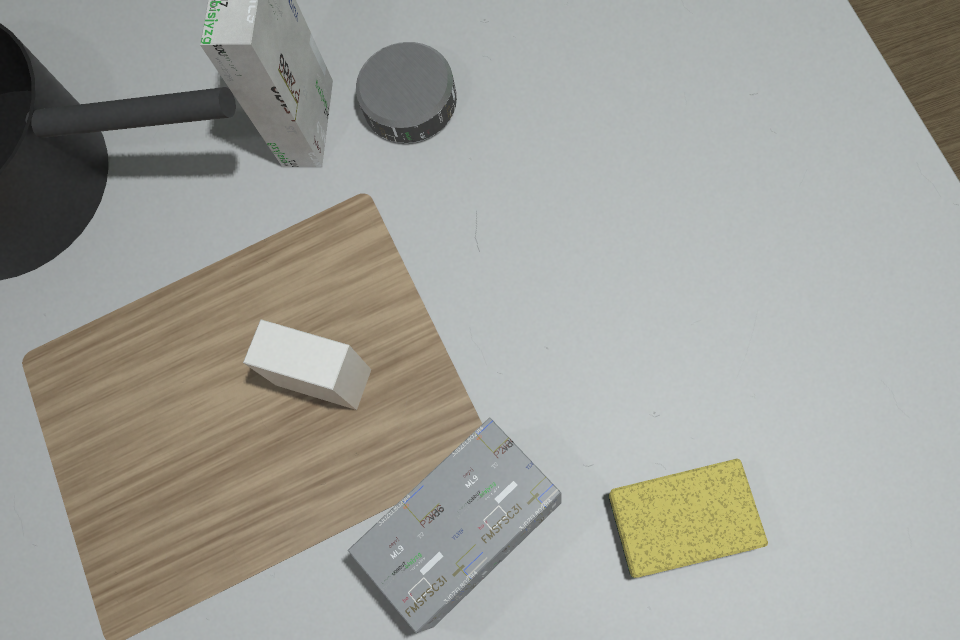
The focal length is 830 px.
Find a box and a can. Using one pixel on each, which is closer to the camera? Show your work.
Box: at (308, 364), depth ≈ 59.8 cm
Can: at (406, 92), depth ≈ 70.7 cm
Depths: 59.8 < 70.7
Closer: box
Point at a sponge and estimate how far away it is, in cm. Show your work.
Position in the image: (686, 518)
Opposite edges: (619, 534), (754, 501)
Span in the image = sqrt((754 - 619)^2 + (534 - 501)^2) = 139 px
True span ≈ 9.8 cm
Depth = focal length * true span / span in the image = 830 * 9.8 / 139 = 58.5 cm
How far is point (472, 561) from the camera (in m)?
0.54
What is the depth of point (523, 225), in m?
0.70
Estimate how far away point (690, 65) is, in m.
0.73
